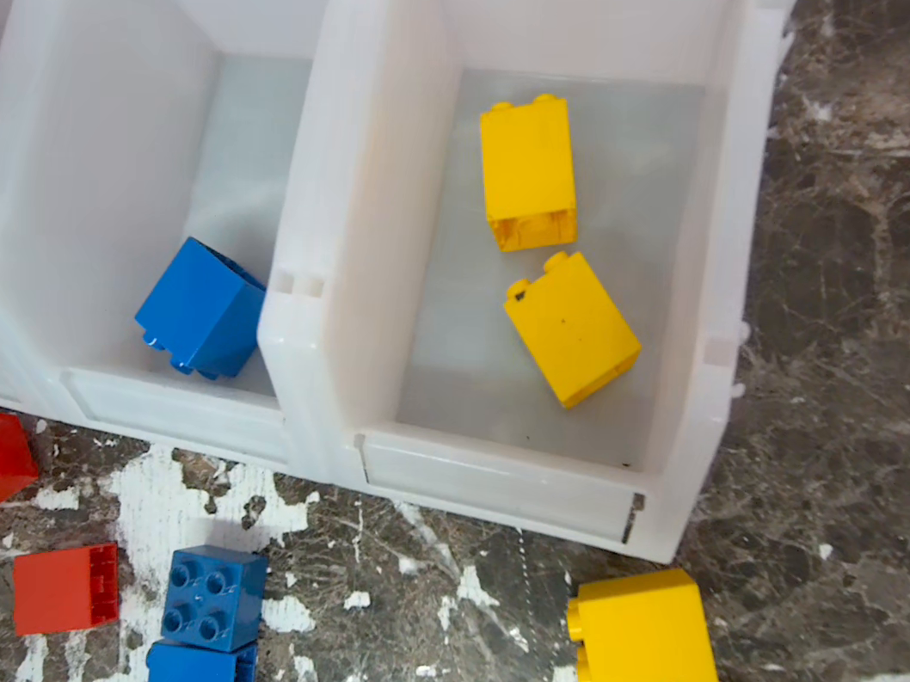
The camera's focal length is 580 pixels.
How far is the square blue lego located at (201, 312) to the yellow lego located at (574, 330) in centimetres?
A string stretched from the square blue lego located at (201, 312) to the yellow lego located at (574, 330) would measure 14.2 cm.
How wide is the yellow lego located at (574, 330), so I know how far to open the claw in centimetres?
The width across the yellow lego located at (574, 330) works out to 3.1 cm.
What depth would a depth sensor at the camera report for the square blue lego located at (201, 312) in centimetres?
From the lens, the square blue lego located at (201, 312) is about 22.4 cm away.
